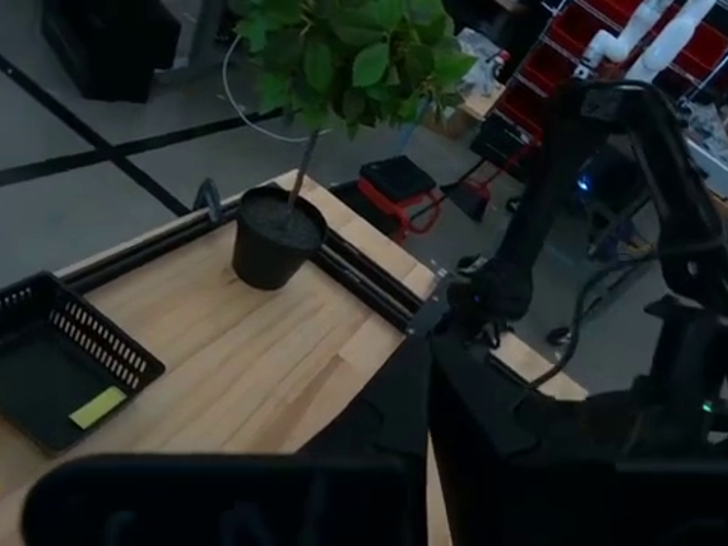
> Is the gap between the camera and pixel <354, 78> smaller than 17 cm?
no
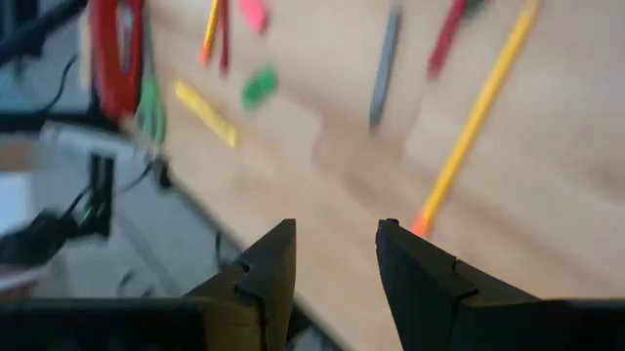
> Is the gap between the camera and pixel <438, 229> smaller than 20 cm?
no
